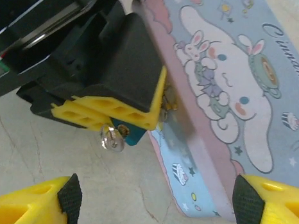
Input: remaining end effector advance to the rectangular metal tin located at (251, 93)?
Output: 3.6 inches
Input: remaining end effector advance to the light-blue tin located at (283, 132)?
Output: 3.0 inches
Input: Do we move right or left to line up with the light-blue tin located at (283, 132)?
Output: right
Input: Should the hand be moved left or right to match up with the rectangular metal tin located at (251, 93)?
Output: right
